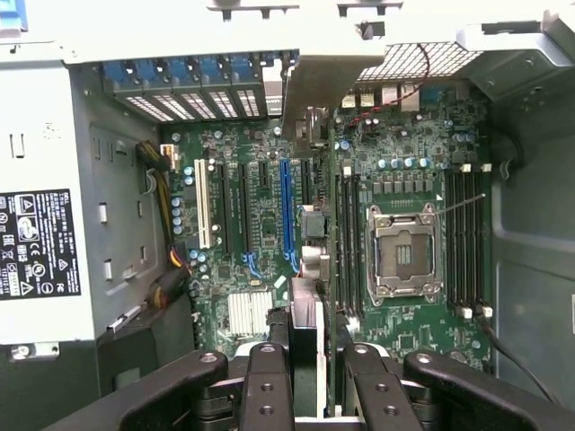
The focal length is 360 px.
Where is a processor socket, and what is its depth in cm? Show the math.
Position in the image: (404, 251)
Opposite edges: (401, 214), (405, 297)
Size in the image = sqrt((405 - 401)^2 + (297 - 214)^2) = 83 px
Real size: about 8.4 cm
Distance = focal length * real size / size in the image = 360 * 8.4 / 83 = 36.4 cm
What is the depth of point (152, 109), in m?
0.288
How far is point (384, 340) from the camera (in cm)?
36.3
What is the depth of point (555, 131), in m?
0.267
